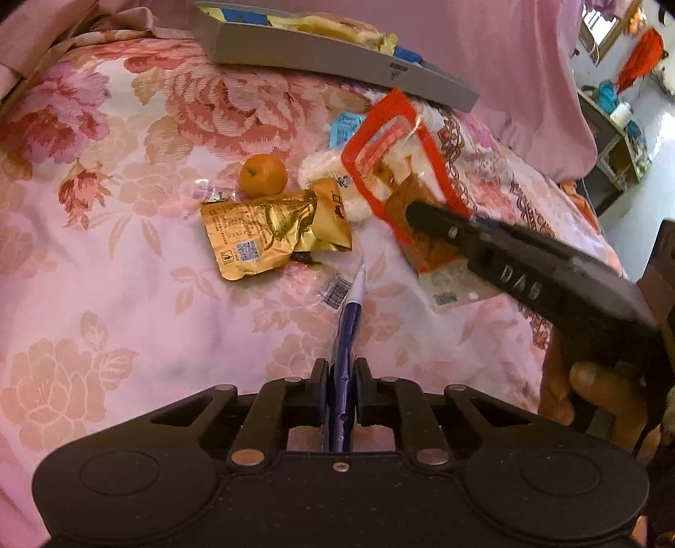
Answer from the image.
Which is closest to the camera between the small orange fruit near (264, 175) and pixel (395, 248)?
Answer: the small orange fruit near (264, 175)
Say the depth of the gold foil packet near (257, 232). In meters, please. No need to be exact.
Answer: roughly 0.19 m
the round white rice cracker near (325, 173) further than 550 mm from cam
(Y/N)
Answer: N
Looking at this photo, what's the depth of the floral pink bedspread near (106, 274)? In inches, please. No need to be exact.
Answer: roughly 6 in
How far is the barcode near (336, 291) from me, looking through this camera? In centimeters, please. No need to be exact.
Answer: roughly 21 cm
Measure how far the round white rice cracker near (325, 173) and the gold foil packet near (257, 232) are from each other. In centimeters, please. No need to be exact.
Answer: roughly 8 cm
